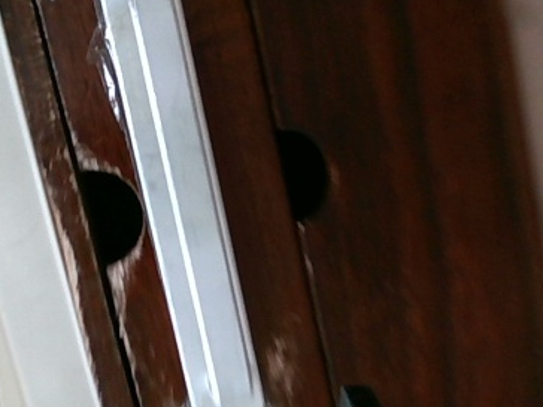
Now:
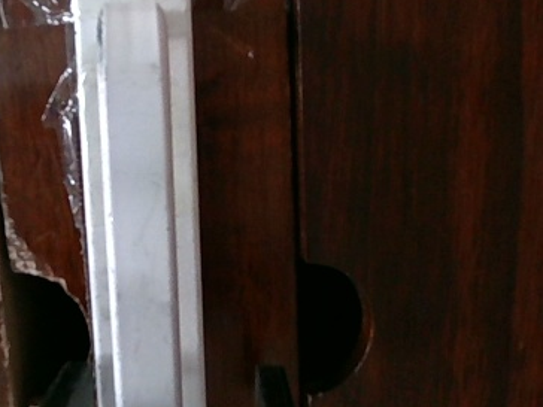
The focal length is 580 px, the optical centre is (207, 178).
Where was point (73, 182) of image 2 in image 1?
[114, 98]
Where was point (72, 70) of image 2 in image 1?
[101, 22]
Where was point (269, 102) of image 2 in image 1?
[235, 24]
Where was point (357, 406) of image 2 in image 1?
[333, 229]
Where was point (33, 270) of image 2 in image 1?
[95, 166]
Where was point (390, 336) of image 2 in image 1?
[346, 175]
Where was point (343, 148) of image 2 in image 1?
[291, 48]
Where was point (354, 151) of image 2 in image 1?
[298, 49]
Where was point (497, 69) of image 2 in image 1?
out of view
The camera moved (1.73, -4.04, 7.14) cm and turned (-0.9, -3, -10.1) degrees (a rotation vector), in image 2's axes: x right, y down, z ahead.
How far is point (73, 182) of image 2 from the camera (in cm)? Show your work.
Same point in image 1: (114, 98)
Lens distortion: small
With the camera's turn undone = (114, 98) rotated by (0.9, 3, 10.1) degrees = (161, 77)
Disparity in y = 77 - 182 = -105 px
Pixels from centre = 77 - 178 = -101 px
Depth = (focal length * move down - pixels from centre * move ahead) / disparity = (580 * (-4.04) - (-101) * 7.14) / (-105) = (-2343.2 - (-721.14)) / (-105) = -1622.06 / (-105) = 15.4 cm
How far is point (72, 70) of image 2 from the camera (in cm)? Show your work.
Same point in image 1: (101, 22)
Lens distortion: small
With the camera's turn undone = (101, 22) rotated by (0.9, 3, 10.1) degrees = (161, 0)
Disparity in x = 161 - 72 = 89 px
Pixels from centre = 161 - 207 = -46 px
Depth = (focal length * move right - pixels from centre * move ahead) / disparity = (580 * 1.73 - (-46) * 7.14) / 89 = (1003.4 - (-328.44)) / 89 = 1331.84 / 89 = 15.0 cm
